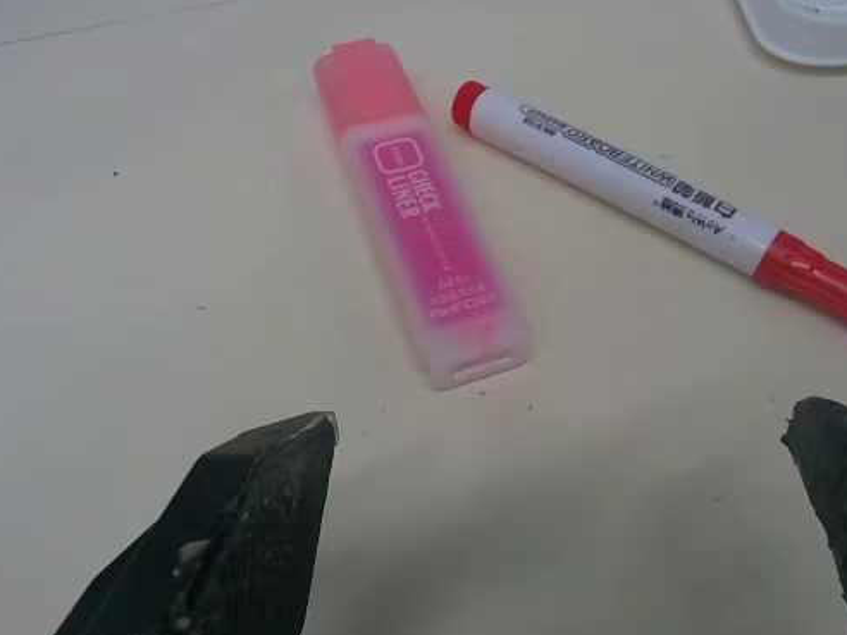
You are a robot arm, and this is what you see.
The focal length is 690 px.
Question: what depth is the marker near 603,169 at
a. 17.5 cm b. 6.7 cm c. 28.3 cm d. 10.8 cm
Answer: a. 17.5 cm

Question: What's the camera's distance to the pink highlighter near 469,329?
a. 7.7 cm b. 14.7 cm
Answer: b. 14.7 cm

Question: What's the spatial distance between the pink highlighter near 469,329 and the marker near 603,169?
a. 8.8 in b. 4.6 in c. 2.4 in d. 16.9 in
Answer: c. 2.4 in

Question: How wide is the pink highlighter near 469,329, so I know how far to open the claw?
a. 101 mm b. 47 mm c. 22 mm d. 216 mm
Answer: c. 22 mm

